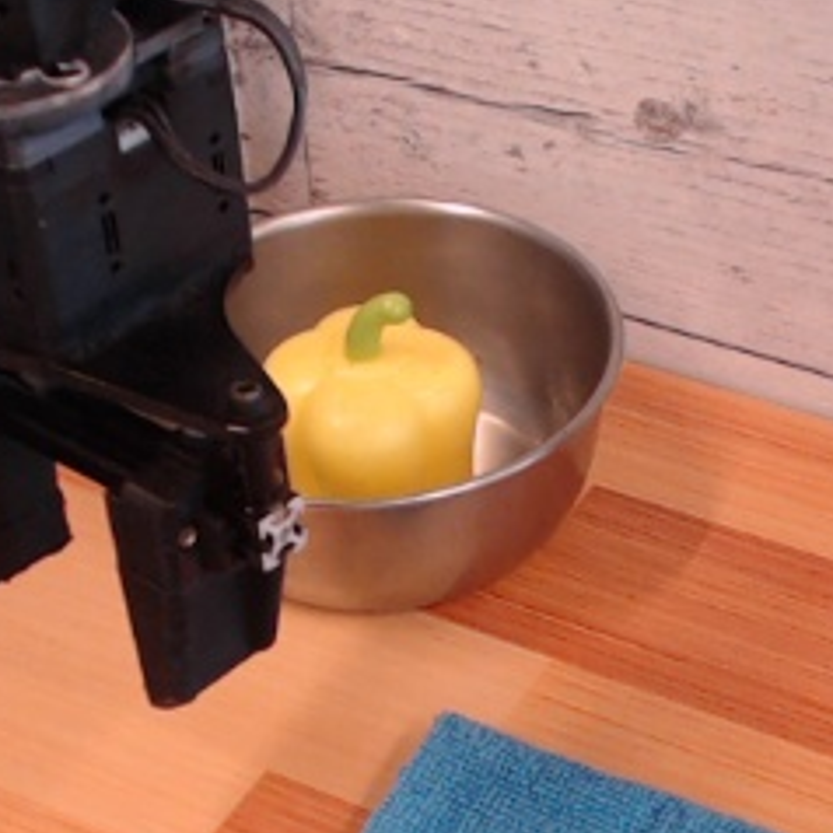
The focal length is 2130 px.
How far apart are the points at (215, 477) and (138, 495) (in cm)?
1.3
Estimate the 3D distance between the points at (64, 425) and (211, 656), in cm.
4.7
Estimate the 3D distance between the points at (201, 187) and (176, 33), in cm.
2.6
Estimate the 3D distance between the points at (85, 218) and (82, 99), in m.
0.023
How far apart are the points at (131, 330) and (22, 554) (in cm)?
7.6
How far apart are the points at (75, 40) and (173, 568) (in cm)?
8.3
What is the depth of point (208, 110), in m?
0.344
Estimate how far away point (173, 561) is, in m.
0.345
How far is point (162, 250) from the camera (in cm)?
34.9
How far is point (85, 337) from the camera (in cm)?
34.3
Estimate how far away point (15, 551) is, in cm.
40.8
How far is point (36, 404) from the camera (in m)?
0.366
